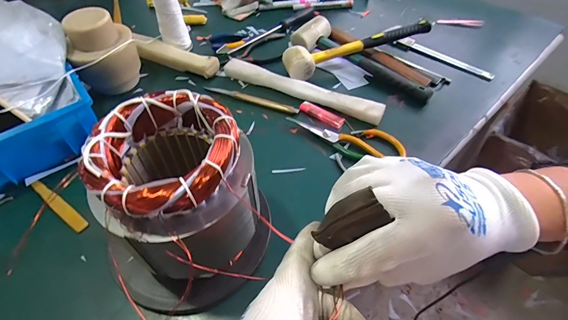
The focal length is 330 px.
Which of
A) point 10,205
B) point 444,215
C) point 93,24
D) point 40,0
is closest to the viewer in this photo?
point 444,215

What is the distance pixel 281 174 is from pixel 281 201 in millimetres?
46

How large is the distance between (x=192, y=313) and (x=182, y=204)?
165mm

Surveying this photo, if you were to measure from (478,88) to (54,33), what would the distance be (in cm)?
73.5

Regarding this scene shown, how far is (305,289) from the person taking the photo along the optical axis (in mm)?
191

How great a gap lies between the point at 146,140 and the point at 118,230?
98 mm

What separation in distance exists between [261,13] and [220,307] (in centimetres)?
68.1

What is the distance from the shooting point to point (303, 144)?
0.51m

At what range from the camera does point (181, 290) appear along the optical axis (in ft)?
1.20

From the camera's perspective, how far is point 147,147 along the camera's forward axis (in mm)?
333

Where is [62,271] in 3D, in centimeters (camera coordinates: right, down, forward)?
(-26.3, 13.3, 38.9)

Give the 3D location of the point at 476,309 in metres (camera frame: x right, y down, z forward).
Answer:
(0.615, 0.480, 1.047)

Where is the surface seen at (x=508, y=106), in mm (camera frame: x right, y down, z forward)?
(701, -167, 1019)

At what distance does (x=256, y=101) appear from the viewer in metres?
0.56

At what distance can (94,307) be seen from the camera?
363mm

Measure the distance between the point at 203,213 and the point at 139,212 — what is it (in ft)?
0.18

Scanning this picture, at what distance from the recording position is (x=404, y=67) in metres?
0.60

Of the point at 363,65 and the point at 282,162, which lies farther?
the point at 363,65

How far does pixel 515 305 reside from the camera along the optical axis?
106.1 centimetres

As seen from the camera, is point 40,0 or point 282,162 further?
point 40,0

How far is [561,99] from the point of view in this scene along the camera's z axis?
1.10 meters

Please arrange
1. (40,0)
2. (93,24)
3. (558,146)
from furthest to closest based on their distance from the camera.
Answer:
1. (558,146)
2. (40,0)
3. (93,24)

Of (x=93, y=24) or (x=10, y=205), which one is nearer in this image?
(x=10, y=205)
